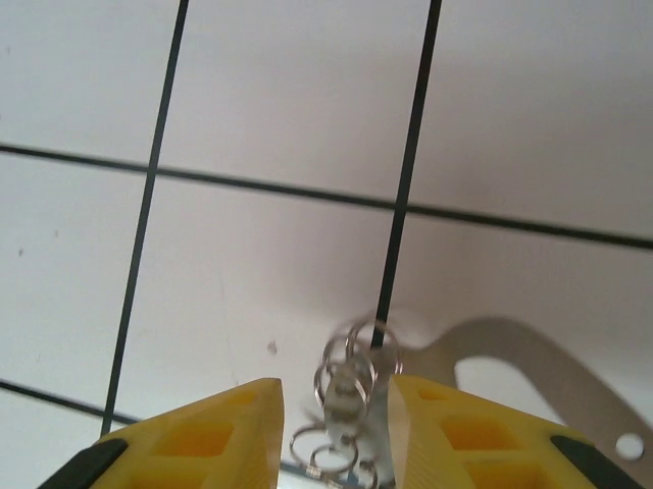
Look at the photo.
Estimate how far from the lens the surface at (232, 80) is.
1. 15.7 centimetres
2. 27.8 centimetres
1.
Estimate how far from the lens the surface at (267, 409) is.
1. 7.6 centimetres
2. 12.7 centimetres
1.
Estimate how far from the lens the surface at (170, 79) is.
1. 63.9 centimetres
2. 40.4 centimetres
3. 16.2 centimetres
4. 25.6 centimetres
3.
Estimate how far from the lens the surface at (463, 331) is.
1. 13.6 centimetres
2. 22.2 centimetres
1.
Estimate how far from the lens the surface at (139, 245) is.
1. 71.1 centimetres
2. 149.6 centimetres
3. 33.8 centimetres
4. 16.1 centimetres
4.
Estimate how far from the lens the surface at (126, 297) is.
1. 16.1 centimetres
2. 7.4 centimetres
1.
